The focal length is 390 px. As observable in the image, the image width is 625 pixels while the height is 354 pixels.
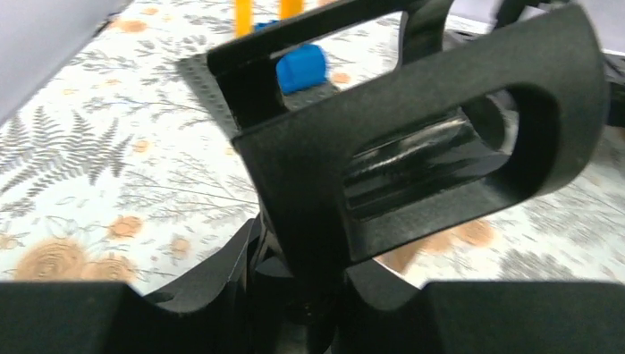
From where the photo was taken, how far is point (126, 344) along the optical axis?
37mm

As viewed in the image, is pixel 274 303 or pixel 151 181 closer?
pixel 274 303

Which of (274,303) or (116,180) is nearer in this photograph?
(274,303)

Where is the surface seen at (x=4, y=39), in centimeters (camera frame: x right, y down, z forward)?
(-30.3, -13.5, 36.2)

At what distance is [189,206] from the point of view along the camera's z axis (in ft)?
0.985

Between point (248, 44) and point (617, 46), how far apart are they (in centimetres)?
65.5

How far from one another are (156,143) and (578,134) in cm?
32.7

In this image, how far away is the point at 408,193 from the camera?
0.238ft

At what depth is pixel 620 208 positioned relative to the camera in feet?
1.163

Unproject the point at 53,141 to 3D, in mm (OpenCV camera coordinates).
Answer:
(-225, -31, 323)

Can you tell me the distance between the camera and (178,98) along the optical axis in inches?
14.67

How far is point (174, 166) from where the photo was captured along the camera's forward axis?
0.322m

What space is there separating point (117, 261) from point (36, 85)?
252mm

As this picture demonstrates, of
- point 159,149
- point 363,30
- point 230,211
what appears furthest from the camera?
point 363,30

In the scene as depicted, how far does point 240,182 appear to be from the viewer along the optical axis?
32.0cm

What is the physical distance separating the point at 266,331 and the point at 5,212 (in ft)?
0.935

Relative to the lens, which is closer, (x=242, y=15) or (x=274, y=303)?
(x=274, y=303)

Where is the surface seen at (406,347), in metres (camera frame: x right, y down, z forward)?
(0.011, 0.020, 0.044)

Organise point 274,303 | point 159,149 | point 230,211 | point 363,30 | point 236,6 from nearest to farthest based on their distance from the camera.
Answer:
point 274,303 < point 230,211 < point 159,149 < point 236,6 < point 363,30

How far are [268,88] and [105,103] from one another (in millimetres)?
351

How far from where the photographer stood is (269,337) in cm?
9.5

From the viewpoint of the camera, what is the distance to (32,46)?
1.305ft

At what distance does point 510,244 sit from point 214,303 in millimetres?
309
